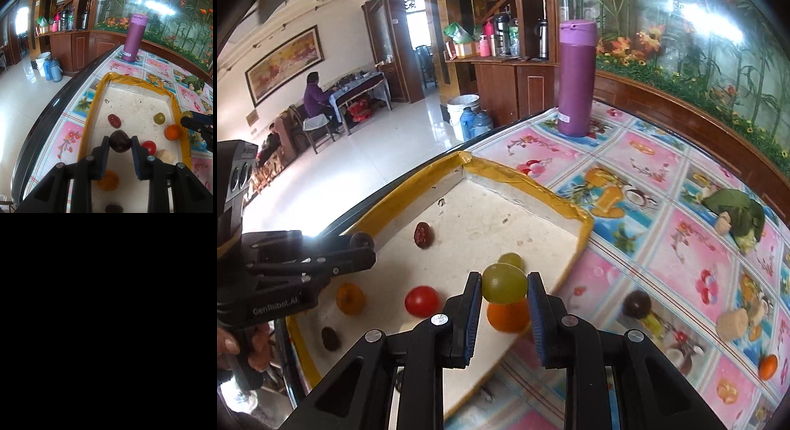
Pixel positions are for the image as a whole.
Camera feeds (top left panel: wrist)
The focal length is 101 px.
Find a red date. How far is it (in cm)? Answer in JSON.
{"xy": [114, 120], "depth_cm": 18.3}
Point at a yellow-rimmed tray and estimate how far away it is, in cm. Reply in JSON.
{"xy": [177, 105], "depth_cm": 22.1}
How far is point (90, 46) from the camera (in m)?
1.107
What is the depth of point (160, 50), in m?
0.965
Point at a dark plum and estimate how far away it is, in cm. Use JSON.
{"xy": [120, 143], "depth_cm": 10.6}
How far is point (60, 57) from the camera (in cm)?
112.2
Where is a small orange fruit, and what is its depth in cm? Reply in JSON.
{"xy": [108, 180], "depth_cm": 11.0}
